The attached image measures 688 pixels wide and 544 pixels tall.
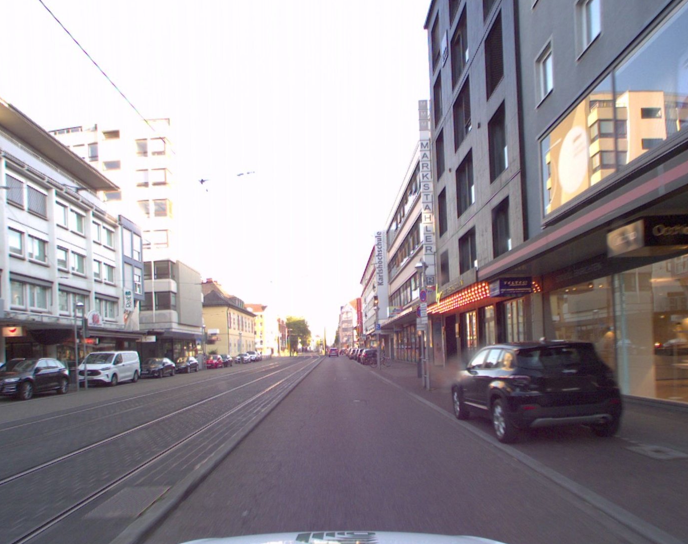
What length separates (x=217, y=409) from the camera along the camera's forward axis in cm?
1182

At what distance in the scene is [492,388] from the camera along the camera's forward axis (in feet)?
24.0

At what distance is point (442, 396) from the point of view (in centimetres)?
1421

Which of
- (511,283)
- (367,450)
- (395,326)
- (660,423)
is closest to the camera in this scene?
(367,450)

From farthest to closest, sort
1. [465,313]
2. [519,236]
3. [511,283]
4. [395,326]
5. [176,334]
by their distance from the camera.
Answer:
[176,334] → [395,326] → [465,313] → [519,236] → [511,283]

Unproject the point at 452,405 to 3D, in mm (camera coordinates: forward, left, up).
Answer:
(11897, -2675, -3314)

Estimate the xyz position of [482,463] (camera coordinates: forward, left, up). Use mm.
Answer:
(6302, -1850, -2541)

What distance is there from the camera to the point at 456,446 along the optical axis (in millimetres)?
7076

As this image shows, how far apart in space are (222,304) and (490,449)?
71042mm

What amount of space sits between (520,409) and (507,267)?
7322mm

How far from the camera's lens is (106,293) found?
117 feet

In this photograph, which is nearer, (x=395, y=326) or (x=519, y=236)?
(x=519, y=236)

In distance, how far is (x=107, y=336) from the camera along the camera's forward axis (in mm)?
34477

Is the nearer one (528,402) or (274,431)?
(528,402)

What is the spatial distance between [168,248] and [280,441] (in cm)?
4710

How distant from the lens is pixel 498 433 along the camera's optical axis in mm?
7430

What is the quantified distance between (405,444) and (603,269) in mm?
7569

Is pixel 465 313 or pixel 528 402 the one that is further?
pixel 465 313

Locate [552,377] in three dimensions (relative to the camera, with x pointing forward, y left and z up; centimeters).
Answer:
(685, -293, -149)

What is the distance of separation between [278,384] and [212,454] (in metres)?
13.6

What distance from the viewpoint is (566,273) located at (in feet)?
45.3

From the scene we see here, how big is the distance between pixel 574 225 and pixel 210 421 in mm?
8312

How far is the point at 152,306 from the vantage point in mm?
53609
